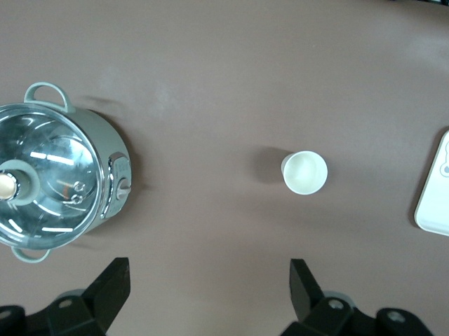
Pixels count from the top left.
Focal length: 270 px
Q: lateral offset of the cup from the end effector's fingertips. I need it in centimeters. Right 14.6cm.
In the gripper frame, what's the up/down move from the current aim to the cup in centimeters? Up 3.9cm.
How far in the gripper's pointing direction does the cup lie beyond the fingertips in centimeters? Roughly 32.3cm.
